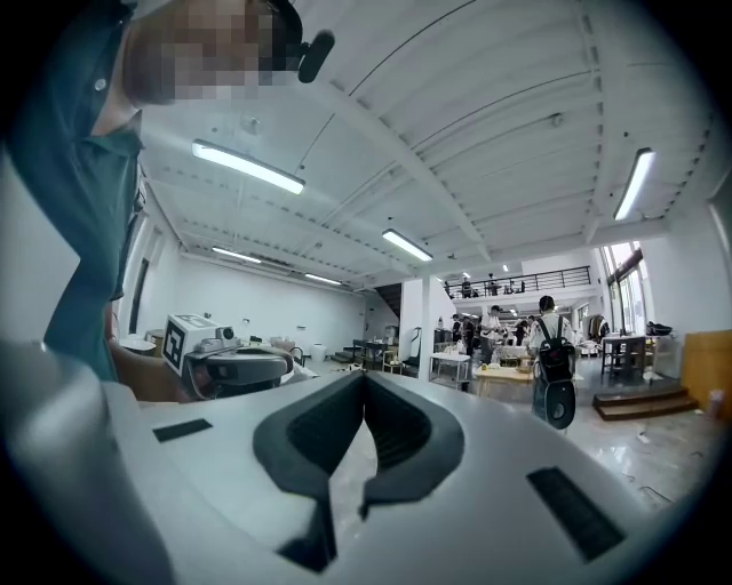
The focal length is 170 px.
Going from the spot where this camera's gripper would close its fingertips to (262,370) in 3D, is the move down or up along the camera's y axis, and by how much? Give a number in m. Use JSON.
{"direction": "down", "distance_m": 0.043}

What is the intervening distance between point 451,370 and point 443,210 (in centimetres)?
316.0

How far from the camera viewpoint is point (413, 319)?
15.822 feet

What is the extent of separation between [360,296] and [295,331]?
2388 millimetres

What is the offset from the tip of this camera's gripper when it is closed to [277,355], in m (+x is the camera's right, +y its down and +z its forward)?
(-0.105, 0.031, 0.084)

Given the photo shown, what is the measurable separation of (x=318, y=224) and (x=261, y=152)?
4.869 feet

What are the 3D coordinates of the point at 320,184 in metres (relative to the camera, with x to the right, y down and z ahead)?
(-0.567, -1.247, 1.854)

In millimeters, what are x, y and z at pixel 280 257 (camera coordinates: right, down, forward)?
(-2156, -752, 3964)

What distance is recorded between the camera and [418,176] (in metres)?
1.445

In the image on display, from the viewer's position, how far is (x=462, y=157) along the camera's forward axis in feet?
4.247

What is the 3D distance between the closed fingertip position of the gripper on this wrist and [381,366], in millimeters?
4711

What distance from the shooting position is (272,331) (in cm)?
458.5

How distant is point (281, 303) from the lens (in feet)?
15.512

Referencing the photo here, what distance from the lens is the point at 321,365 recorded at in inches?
186.22

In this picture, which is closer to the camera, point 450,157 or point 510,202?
point 450,157

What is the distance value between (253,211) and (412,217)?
2.551m

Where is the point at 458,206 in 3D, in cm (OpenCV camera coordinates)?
(115.6, -105.1, 194.4)

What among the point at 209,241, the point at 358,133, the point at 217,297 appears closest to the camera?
the point at 358,133

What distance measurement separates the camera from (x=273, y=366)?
0.175m

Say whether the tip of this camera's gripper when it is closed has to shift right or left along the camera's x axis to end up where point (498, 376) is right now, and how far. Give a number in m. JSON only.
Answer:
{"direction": "right", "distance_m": 1.631}

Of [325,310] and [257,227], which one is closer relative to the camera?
[257,227]

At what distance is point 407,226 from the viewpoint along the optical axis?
8.654 ft

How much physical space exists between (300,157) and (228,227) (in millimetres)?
2576

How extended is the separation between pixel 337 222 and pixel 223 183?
1781mm

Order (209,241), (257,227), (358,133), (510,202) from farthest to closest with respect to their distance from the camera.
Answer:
(209,241)
(257,227)
(510,202)
(358,133)

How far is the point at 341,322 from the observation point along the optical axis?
549.4 cm

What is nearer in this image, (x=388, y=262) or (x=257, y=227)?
(x=257, y=227)
